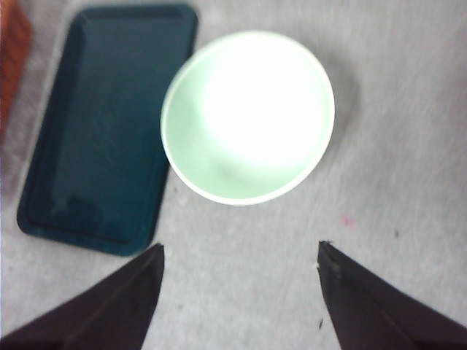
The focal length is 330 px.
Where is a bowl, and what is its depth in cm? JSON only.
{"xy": [248, 117], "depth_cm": 31.2}
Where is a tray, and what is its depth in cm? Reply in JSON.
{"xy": [110, 131], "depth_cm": 34.3}
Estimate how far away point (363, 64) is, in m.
0.29
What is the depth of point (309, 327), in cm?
26.5
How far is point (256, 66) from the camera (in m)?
0.30
